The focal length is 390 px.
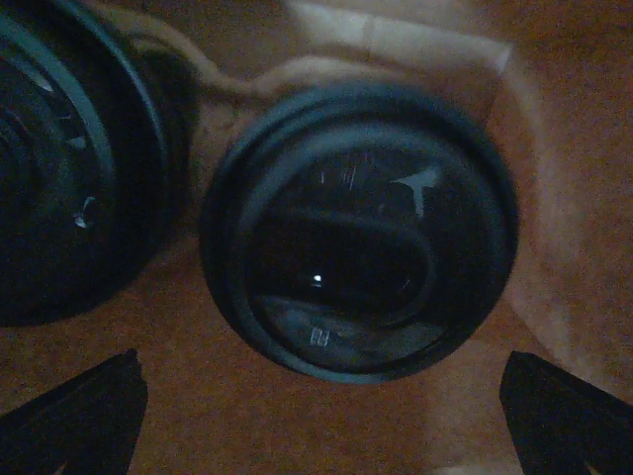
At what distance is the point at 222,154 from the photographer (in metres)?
0.21

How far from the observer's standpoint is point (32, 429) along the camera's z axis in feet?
0.20

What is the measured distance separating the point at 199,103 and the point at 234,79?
0.02m

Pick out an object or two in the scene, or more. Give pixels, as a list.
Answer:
- lidded black coffee cup [359,229]

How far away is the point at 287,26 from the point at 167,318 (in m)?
0.17

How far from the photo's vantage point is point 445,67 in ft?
0.69

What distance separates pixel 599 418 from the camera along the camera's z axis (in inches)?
2.48

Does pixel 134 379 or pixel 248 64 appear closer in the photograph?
pixel 134 379

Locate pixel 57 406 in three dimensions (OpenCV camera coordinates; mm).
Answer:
(-45, 30, 68)

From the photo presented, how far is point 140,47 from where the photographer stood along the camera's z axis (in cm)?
19.0

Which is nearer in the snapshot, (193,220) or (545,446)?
(545,446)

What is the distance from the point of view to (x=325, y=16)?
197 millimetres

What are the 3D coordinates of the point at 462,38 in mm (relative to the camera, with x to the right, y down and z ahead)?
(81, -109, 208)

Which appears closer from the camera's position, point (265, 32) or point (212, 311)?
point (265, 32)

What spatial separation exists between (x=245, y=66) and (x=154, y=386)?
187 millimetres

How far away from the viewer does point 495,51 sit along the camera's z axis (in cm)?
21.2

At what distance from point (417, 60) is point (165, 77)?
133 mm

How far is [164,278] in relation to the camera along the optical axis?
0.22 meters
